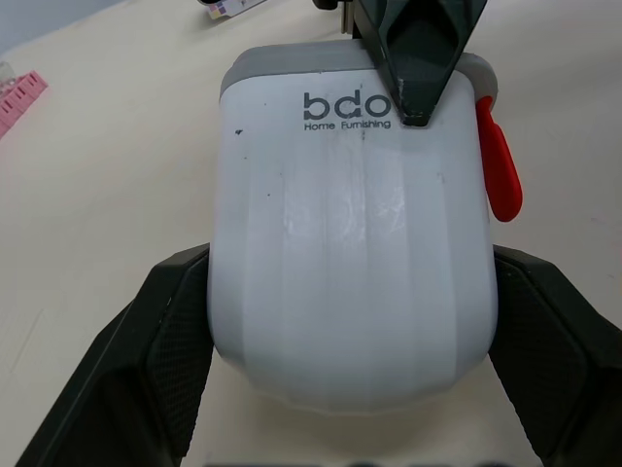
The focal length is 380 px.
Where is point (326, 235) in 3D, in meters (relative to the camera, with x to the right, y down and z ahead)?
(0.003, 0.001, 0.075)

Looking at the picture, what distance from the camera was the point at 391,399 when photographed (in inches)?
2.82

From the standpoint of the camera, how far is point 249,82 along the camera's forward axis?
0.302 feet

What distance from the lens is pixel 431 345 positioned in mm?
69

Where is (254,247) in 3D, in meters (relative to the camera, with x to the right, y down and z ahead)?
(-0.012, 0.003, 0.076)

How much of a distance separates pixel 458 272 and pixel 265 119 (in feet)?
0.173

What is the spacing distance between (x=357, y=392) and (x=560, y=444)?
0.116ft

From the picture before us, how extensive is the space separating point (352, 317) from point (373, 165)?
0.031m

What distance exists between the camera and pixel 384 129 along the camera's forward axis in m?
0.081

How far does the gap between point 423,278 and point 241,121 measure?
0.176ft

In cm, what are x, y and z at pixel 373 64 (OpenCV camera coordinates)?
(1.4, -3.8, 8.6)

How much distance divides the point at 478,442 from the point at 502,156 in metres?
0.068

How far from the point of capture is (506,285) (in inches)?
3.07

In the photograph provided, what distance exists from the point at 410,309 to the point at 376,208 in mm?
20

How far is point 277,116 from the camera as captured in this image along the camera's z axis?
8.7 cm

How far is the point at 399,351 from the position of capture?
69mm

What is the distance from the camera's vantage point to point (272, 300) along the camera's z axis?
0.072 meters

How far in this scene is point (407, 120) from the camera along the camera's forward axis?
0.260 ft
